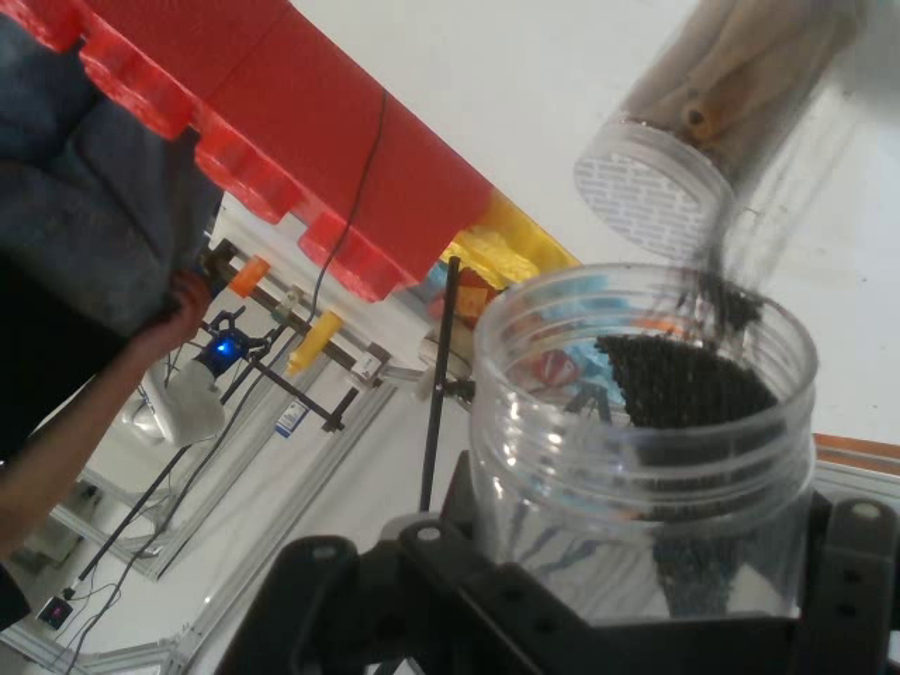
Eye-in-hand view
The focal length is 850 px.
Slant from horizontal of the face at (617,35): 0 degrees
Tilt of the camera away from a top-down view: 79 degrees
